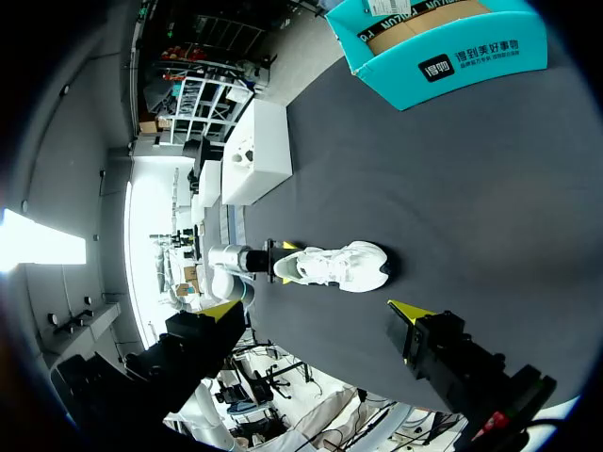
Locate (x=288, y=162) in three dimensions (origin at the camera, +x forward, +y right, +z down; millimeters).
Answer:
(626, -90, -230)

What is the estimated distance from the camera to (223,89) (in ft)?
9.432

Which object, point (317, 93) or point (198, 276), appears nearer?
point (317, 93)

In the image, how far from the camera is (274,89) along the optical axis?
2.357 metres

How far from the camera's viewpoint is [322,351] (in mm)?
547

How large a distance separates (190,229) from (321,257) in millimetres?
3982

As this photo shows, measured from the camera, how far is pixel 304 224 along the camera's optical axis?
590 millimetres

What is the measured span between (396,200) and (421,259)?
0.125 metres

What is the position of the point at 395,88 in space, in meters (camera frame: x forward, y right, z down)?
(0.257, 0.138, -0.251)

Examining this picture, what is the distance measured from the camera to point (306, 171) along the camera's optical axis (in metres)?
0.574

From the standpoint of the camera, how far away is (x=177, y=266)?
11.384 feet

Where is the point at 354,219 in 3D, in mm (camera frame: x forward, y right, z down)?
(446, 89, -27)

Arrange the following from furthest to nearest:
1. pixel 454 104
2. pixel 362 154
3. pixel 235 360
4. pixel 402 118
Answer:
pixel 235 360, pixel 362 154, pixel 402 118, pixel 454 104

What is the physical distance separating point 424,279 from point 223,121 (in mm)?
4430

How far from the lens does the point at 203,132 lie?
12.080 feet

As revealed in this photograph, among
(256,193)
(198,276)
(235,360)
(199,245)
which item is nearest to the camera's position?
(256,193)

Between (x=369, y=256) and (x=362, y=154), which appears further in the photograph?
(x=362, y=154)

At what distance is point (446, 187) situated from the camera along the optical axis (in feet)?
0.930

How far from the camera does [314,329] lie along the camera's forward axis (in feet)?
1.893

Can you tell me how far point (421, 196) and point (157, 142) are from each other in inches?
215.49

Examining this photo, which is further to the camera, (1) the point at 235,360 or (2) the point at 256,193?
(1) the point at 235,360

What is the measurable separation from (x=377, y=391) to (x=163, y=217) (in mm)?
4875

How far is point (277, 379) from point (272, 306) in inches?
113.82
